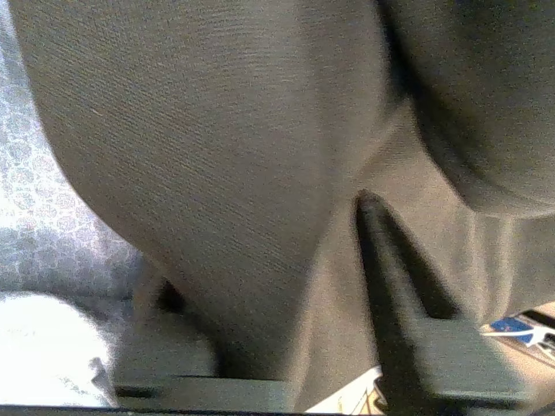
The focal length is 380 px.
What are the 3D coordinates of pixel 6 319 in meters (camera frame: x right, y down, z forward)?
(-0.085, 0.035, 0.113)

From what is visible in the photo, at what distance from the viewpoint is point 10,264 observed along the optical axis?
129 mm

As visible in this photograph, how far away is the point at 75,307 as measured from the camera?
0.13m

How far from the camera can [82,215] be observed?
136 millimetres

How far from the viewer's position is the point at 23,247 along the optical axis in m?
0.13

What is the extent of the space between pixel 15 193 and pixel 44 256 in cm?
2.5

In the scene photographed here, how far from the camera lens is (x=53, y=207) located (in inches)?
5.15

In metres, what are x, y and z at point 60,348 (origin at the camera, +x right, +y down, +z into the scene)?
(-0.076, 0.049, 0.128)

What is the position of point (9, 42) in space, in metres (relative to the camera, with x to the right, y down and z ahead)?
(-0.085, -0.053, 0.116)

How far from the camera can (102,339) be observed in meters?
0.14

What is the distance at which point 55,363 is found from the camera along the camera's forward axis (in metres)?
0.13

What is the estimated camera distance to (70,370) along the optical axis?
13.4cm

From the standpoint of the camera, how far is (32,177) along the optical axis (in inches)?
4.95
